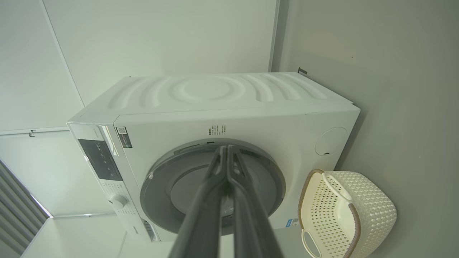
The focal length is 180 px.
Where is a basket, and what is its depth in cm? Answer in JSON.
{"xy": [349, 192], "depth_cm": 43.9}
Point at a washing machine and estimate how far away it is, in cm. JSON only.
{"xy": [150, 131], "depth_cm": 43.5}
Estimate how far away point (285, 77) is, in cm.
76.3
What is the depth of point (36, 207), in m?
1.301
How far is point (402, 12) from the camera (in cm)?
38.6
